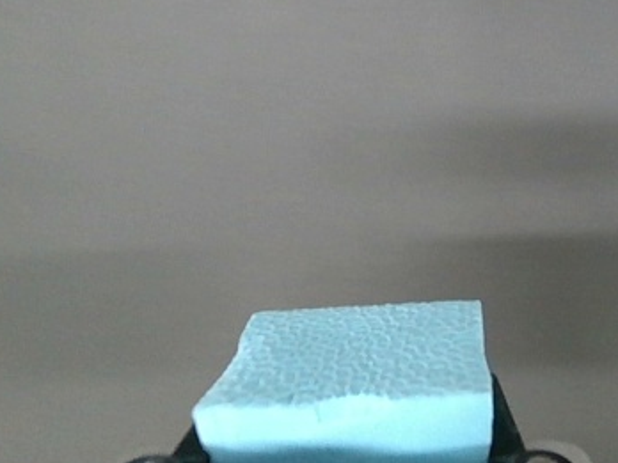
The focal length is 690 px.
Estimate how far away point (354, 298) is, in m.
0.355
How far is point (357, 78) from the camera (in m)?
0.331
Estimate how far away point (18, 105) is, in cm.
33.9
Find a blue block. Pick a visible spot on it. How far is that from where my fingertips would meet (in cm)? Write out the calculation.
Where the fingertips would meet: pixel (363, 437), depth ~ 16.4 cm
Blue block: pixel (343, 428), depth ~ 12.5 cm
Ahead = object depth - fingertip depth = 12.5 - 16.4 = -3.9 cm
Right of the fingertips ~ -0.1 cm
Down from the fingertips ~ -1.7 cm
Straight-line distance = sqrt(ahead**2 + right**2 + down**2) = sqrt((-3.9)**2 + (-0.1)**2 + (-1.7)**2) = 4.3 cm
